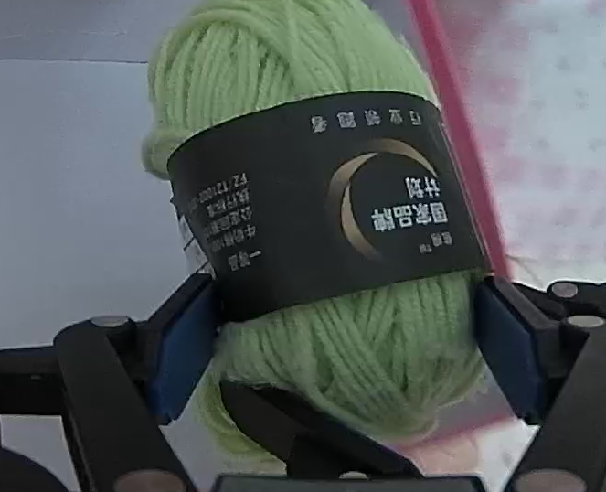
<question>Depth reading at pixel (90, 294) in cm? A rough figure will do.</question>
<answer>29 centimetres</answer>
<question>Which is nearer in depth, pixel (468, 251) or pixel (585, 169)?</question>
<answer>Pixel (468, 251)</answer>
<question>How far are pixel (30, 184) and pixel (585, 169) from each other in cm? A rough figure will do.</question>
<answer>29 centimetres</answer>
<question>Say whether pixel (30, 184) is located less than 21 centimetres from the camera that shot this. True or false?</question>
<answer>False</answer>
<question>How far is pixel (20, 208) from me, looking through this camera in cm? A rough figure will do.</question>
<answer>29 centimetres</answer>
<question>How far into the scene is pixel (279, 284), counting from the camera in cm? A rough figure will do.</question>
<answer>13 centimetres</answer>
